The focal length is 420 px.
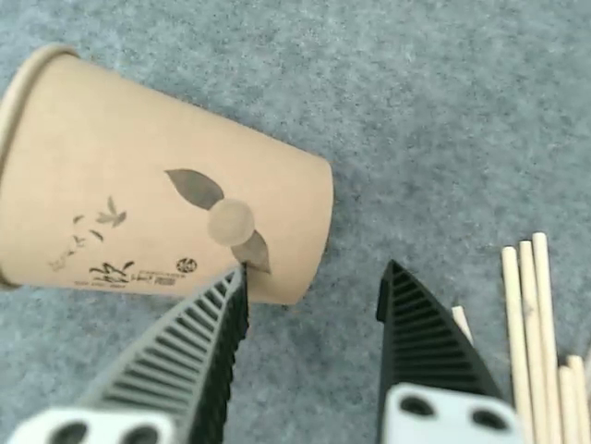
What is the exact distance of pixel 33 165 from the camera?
4.25 inches

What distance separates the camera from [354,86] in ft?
0.66

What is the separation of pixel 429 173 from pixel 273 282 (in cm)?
10.2

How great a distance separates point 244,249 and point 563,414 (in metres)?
0.15

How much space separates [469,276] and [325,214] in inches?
3.58

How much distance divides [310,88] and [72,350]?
15.0 cm

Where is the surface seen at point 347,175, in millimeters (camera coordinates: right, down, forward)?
(25, -23, 194)

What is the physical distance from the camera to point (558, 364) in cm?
18.8

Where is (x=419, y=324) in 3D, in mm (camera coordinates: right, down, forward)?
(31, 25, 103)

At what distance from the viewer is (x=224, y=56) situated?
0.622 feet

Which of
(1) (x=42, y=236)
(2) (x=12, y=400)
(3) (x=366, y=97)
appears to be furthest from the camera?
(3) (x=366, y=97)

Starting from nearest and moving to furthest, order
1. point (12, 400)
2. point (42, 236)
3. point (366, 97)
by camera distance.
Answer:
point (42, 236) < point (12, 400) < point (366, 97)

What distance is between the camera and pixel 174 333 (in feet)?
0.32

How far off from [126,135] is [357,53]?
0.13 meters

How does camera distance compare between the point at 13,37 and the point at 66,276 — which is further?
the point at 13,37

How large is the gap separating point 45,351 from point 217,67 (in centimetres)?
13.7

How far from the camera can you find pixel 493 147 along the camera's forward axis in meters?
0.21

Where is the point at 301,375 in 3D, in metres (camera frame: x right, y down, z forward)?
(0.003, 0.063, 0.175)

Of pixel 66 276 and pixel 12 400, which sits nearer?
pixel 66 276

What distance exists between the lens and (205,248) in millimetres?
128

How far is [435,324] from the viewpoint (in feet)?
0.33

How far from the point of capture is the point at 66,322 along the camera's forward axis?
0.16 meters

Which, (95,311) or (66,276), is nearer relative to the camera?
(66,276)
